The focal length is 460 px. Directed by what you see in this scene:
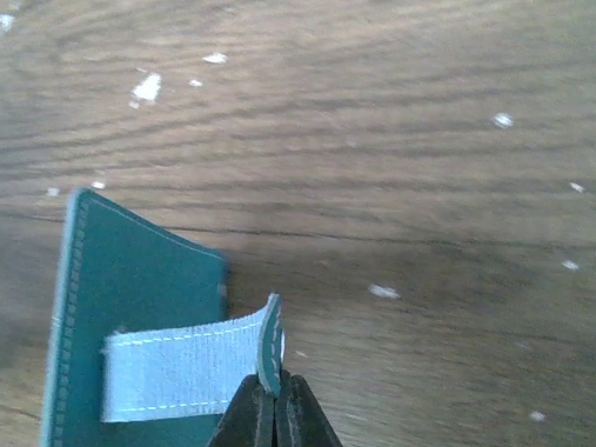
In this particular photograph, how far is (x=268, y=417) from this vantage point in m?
0.076

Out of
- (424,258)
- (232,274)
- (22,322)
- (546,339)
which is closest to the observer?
(546,339)

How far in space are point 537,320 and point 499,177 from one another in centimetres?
5.2

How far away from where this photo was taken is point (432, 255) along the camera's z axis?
17.0 cm

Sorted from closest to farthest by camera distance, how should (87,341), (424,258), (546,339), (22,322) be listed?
(87,341)
(546,339)
(424,258)
(22,322)

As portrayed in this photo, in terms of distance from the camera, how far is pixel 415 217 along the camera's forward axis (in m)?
0.177

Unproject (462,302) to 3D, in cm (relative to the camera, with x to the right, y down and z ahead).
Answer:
(5.7, 2.8, 16.2)

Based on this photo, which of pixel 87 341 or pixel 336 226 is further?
pixel 336 226

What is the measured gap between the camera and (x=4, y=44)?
0.311m

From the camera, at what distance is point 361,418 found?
16.0cm

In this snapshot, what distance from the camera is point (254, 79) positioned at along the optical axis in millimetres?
224

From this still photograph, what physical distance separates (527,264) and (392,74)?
9.5 centimetres

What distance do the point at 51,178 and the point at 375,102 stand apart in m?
0.183

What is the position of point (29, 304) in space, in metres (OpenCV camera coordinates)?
(-0.140, 0.042, 0.228)

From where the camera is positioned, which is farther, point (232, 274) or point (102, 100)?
point (102, 100)

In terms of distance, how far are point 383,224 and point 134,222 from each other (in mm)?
93

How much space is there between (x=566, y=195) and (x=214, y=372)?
13.2 centimetres

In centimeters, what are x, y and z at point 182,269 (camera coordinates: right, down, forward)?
(-4.2, 1.7, 16.3)

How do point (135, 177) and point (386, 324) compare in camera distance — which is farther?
point (135, 177)

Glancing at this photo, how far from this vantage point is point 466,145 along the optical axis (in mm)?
179

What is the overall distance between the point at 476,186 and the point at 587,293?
5.0 cm

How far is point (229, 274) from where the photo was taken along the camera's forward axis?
19.5cm

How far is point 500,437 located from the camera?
14.6 centimetres
